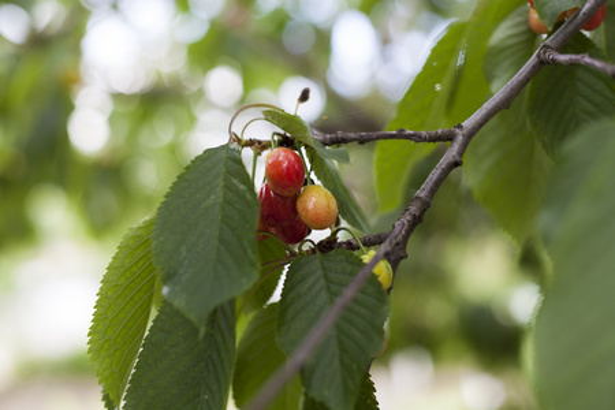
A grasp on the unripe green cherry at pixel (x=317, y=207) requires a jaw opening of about 16 millimetres.
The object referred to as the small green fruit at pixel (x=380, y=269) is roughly 15 millimetres long.
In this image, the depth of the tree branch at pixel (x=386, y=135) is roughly 357 millimetres.
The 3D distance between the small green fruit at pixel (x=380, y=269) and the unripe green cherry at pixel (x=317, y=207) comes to 44 millimetres.
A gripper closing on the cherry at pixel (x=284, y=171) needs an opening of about 15 millimetres.
